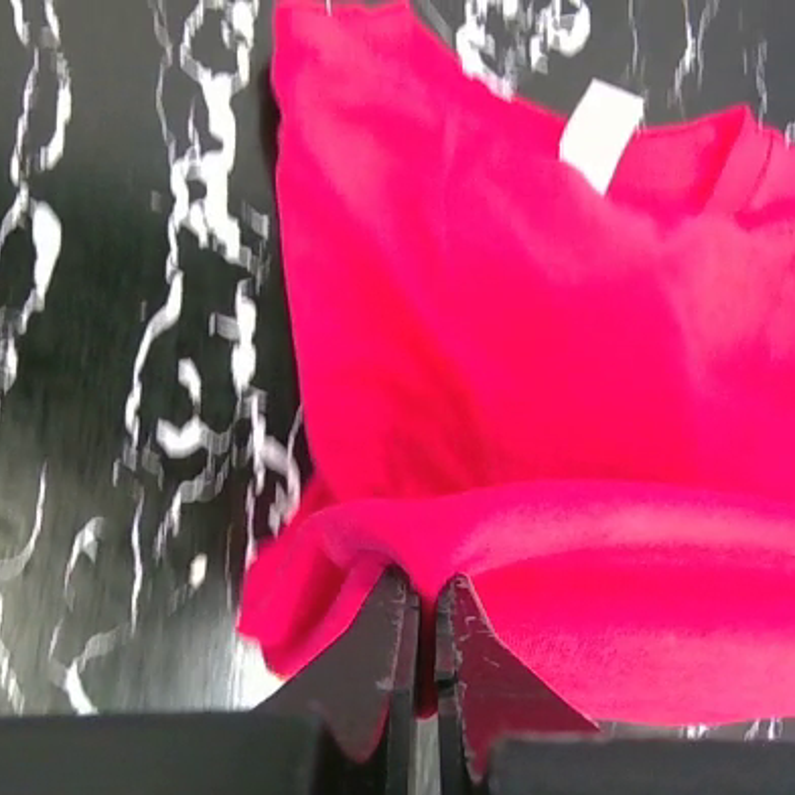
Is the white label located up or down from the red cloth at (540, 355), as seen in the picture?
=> Up.
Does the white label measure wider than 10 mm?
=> Yes.
